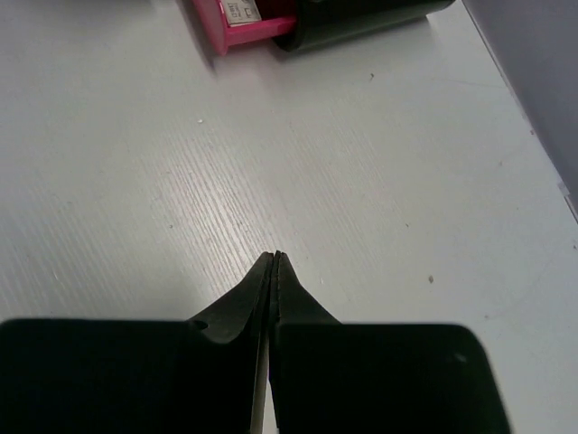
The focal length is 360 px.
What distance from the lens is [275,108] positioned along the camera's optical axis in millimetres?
314

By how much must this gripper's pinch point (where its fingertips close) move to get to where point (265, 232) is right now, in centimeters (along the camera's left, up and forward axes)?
(1.3, 0.8, 14.2)

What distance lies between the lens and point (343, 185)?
0.32m

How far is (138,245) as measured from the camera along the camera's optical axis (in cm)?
26.0

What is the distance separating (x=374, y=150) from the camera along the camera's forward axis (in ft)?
1.11

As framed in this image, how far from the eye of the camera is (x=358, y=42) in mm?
355

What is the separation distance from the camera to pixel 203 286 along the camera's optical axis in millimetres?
270

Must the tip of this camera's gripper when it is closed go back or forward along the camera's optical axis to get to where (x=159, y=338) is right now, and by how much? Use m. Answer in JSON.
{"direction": "back", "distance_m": 0.117}

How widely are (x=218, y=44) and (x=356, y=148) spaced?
0.15m

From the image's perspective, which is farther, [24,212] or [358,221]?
[358,221]

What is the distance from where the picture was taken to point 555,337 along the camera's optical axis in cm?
37.0

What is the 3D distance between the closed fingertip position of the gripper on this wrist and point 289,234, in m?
0.15

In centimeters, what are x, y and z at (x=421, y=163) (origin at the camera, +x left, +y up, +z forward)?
(-13.2, 5.9, 35.3)

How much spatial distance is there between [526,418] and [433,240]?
7.76 inches

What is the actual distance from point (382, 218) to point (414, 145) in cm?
8.7

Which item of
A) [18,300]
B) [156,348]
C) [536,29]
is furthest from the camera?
[536,29]

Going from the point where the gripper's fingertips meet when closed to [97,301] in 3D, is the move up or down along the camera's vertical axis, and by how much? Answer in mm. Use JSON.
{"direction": "down", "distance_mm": 39}

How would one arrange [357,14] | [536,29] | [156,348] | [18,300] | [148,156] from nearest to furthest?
[156,348]
[18,300]
[148,156]
[357,14]
[536,29]

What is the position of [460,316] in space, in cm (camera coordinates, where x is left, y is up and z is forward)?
(-16.4, -9.1, 33.7)

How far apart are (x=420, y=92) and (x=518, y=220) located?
175 mm

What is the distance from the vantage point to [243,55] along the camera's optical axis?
0.31 metres

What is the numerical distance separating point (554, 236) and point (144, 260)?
429mm

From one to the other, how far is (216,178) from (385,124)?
176mm

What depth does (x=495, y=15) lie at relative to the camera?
418 millimetres

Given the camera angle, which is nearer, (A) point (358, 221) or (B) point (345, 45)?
(A) point (358, 221)

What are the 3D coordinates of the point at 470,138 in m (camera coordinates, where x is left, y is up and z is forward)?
(-0.195, 0.090, 0.380)
